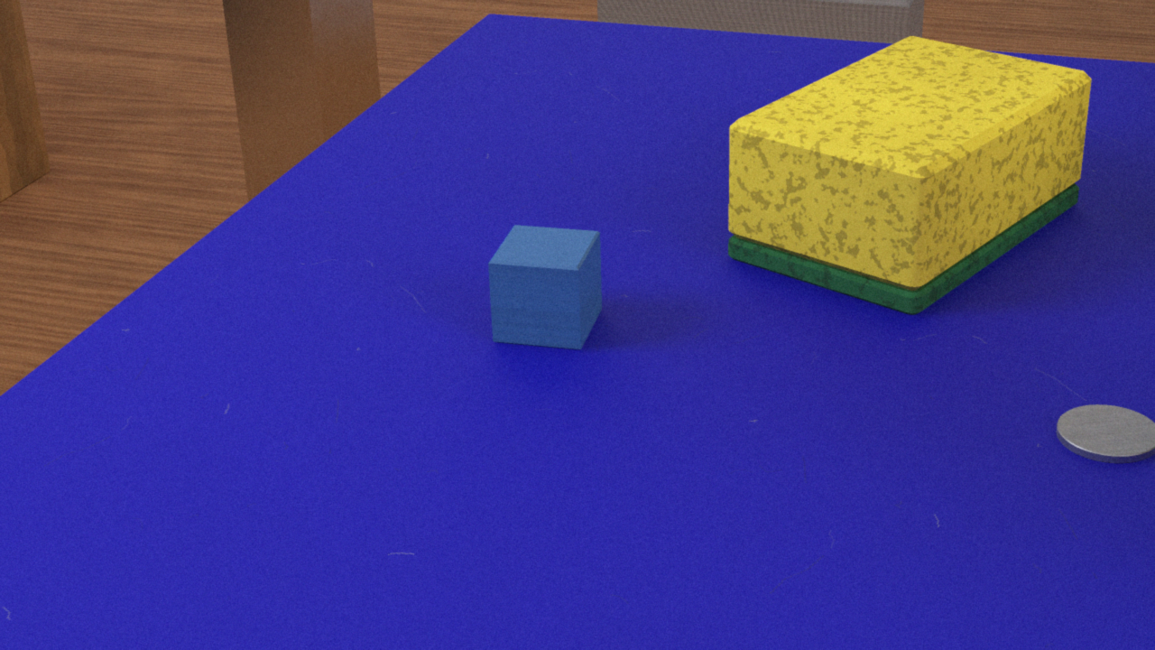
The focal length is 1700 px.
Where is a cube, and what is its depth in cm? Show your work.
Pixel: (546, 287)
Edges: (540, 346), (549, 228)
Span in the image = √((549 − 540)² + (346 − 228)²) = 118 px
Physical span ≈ 2.9 cm
Distance = focal length × physical span / span in the image = 1700 × 2.9 / 118 = 41.8 cm
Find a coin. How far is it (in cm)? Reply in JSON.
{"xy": [1107, 433], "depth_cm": 35.5}
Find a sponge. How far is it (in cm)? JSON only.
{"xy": [906, 170], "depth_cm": 39.5}
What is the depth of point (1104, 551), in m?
0.32
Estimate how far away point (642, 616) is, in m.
0.31
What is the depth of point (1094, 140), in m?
0.51
